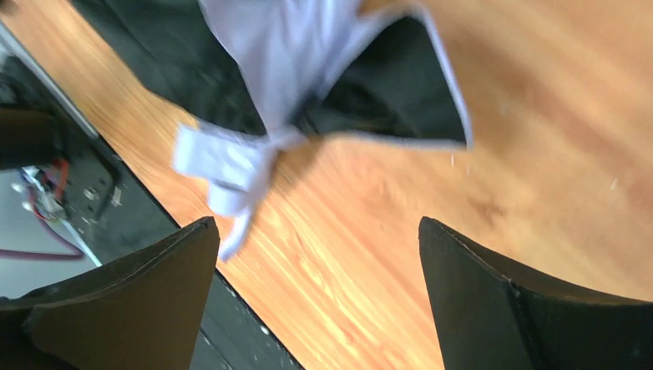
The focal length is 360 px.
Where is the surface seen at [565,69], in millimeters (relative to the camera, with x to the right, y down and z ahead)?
(127, -61, 191)

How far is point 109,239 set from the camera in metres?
0.37

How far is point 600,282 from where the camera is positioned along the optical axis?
0.20 m

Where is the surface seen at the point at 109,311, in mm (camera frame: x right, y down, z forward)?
(-45, 26, 72)

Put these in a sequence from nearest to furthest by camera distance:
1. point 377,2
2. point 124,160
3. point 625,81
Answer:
point 625,81
point 377,2
point 124,160

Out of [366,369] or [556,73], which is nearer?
[556,73]

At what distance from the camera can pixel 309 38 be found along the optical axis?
0.661 ft

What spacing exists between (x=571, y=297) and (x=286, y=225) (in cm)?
22.9

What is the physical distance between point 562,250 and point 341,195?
0.454ft

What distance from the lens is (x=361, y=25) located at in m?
0.22

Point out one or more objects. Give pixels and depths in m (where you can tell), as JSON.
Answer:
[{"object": "umbrella", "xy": [293, 60]}, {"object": "flat pale strap", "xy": [219, 164], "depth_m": 0.257}]

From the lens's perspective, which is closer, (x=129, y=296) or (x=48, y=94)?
(x=129, y=296)

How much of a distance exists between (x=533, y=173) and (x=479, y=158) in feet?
0.10

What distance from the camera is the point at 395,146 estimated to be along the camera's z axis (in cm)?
23.6

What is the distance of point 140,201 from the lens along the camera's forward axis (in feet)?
1.13

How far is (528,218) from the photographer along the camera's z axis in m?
0.21

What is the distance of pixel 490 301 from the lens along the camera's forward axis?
0.281 feet

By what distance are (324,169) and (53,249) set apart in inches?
14.92
